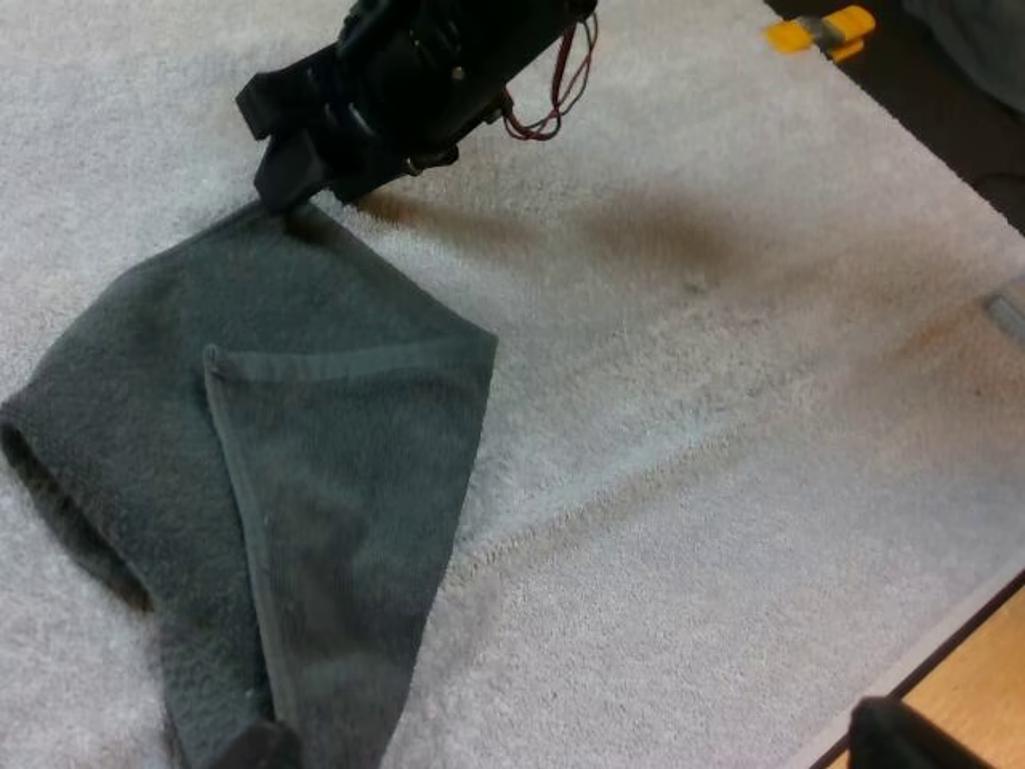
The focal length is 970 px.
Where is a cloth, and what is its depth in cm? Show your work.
Location: (247, 433)
Opposite edges: (120, 594), (489, 380)
Size in the image = √((489 - 120)² + (594 - 380)²) = 427 px
Real size ≈ 18.6 cm
Depth = focal length × real size / size in the image = 970 × 18.6 / 427 = 42.3 cm
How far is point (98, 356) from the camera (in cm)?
41.8
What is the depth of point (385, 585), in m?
0.408
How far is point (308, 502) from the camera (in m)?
0.419
